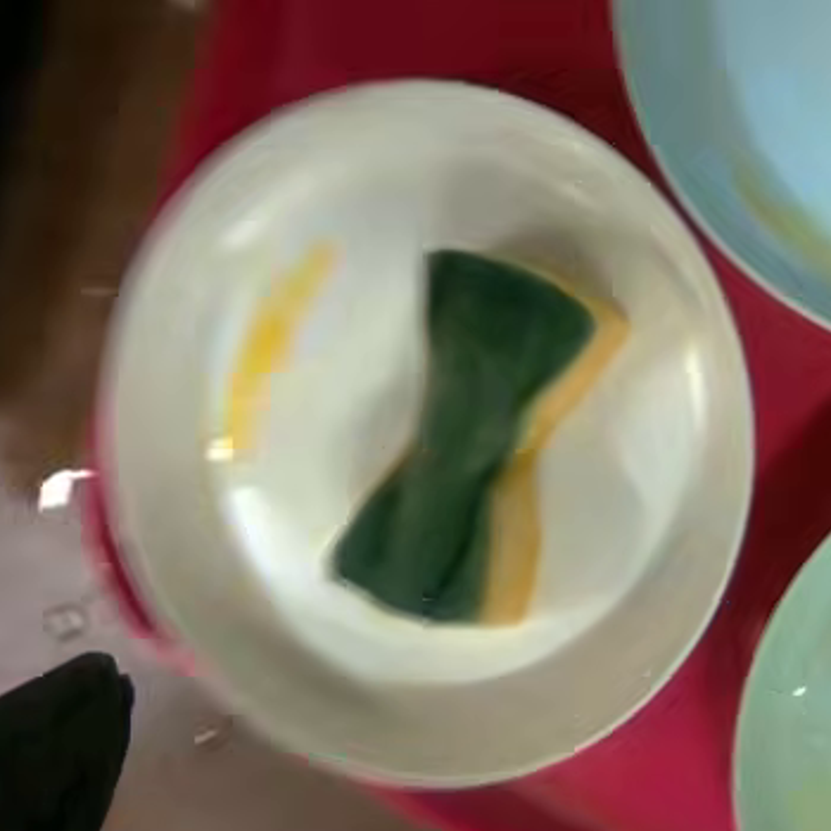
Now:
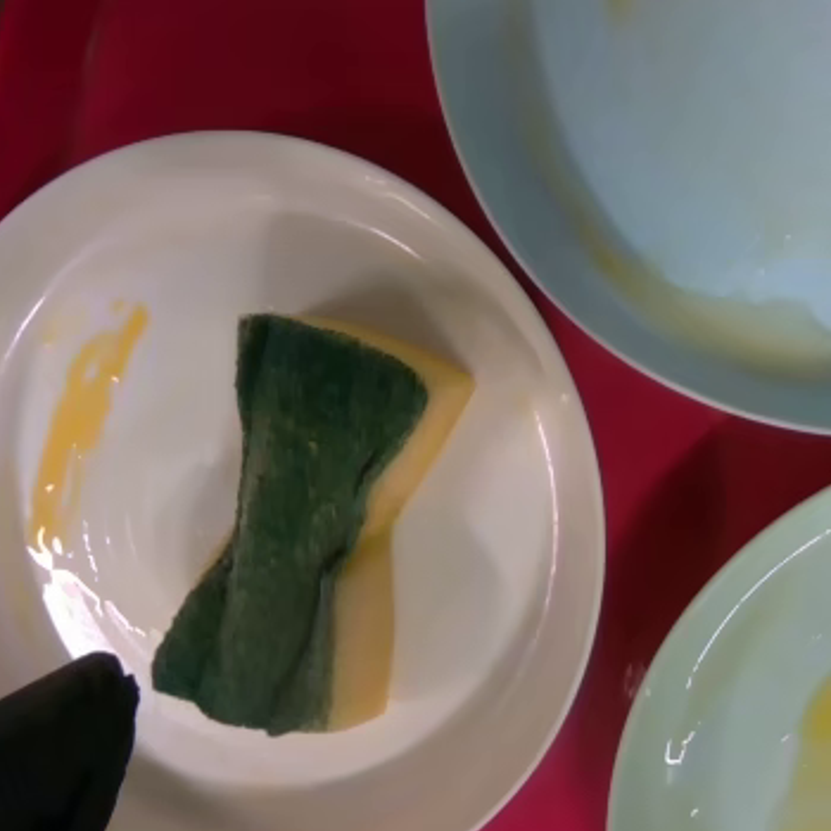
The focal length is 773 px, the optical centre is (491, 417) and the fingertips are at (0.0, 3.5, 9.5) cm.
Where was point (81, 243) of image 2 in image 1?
[281, 185]
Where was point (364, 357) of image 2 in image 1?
[539, 290]
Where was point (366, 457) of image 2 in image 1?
[528, 383]
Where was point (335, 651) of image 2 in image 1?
[489, 556]
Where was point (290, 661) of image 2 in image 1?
[452, 558]
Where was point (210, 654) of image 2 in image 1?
[381, 548]
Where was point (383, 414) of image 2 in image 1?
[549, 343]
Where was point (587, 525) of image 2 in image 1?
[731, 456]
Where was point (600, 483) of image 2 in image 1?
[752, 416]
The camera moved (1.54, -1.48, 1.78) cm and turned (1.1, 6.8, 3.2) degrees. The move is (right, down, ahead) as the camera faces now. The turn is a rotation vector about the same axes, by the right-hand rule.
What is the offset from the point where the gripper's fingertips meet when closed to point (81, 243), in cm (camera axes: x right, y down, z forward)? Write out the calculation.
In image 1: (281, 185)
Lens distortion: small
Without the rotation = (281, 185) rotated by (-1.1, -6.8, -3.2) degrees = (167, 207)
Shift in x = 167 − 81 = 86 px
Pixels from centre = 167 − 491 = -324 px
Depth = (focal length × move right − pixels from centre × move ahead) / shift = (773 × 1.54 − (-324) × 1.78) / 86 = (1190.42 − (-576.72)) / 86 = 1767.14 / 86 = 20.5 cm
Right of the camera = (x − centre x) × depth / focal length = (81 − 491) × 20.5 / 773 = -10.9 cm
Down from the camera = (y − centre y) × depth / focal length = (243 − 417) × 20.5 / 773 = -4.6 cm
Offset = (right, down, depth) − fingertips = (-10.9, -4.6, 20.5) − (0.0, 3.5, 9.5) = (-10.9, -8.1, 11.0) cm
Between the fingers? no
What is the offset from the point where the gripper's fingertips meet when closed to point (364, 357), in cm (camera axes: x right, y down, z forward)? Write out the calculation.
In image 1: (539, 290)
Lens distortion: small
Without the rotation = (539, 290) rotated by (-1.1, -6.8, -3.2) degrees = (440, 305)
Shift in x = 440 − 364 = 76 px
Pixels from centre = 440 − 491 = -51 px
Depth = (focal length × move right − pixels from centre × move ahead) / shift = (773 × 1.54 − (-51) × 1.78) / 76 = (1190.42 − (-90.78)) / 76 = 1281.2 / 76 = 16.9 cm
Right of the camera = (x − centre x) × depth / focal length = (364 − 491) × 16.9 / 773 = -2.8 cm
Down from the camera = (y − centre y) × depth / focal length = (357 − 417) × 16.9 / 773 = -1.3 cm
Offset = (right, down, depth) − fingertips = (-2.8, -1.3, 16.9) − (0.0, 3.5, 9.5) = (-2.8, -4.8, 7.4) cm
Between the fingers? no
